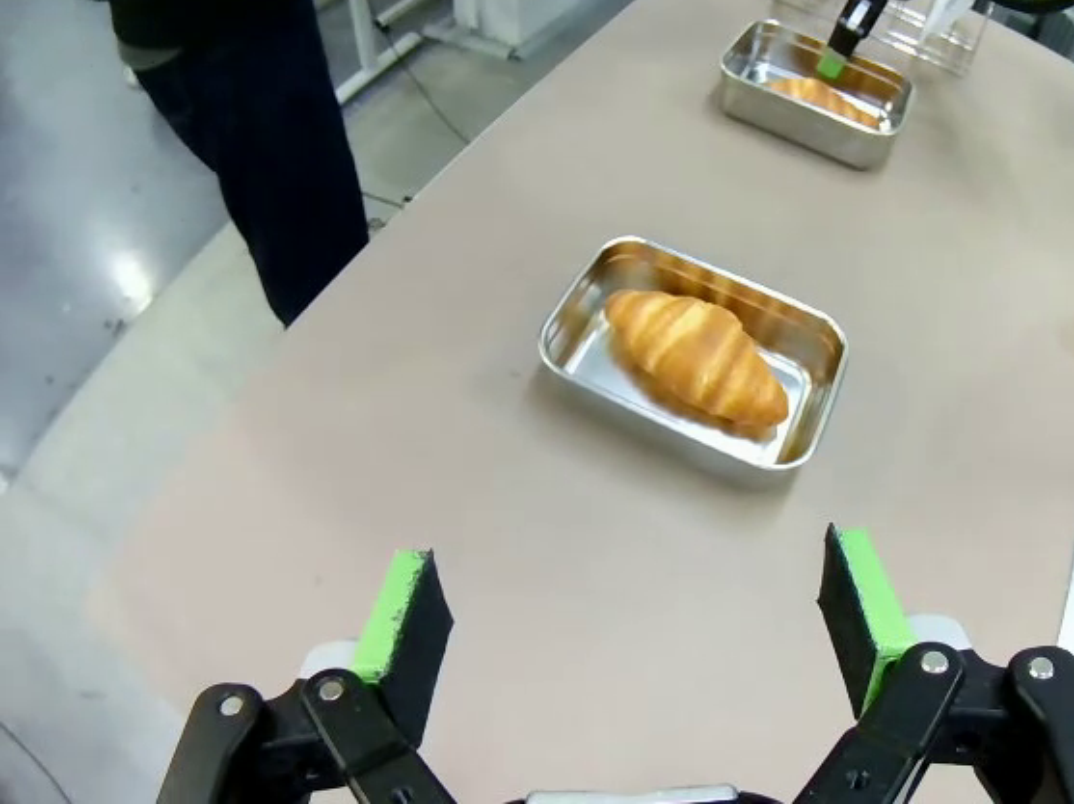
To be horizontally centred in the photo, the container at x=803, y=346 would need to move left.
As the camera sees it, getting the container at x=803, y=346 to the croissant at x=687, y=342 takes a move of 8 cm left, 0 cm up and 2 cm back.
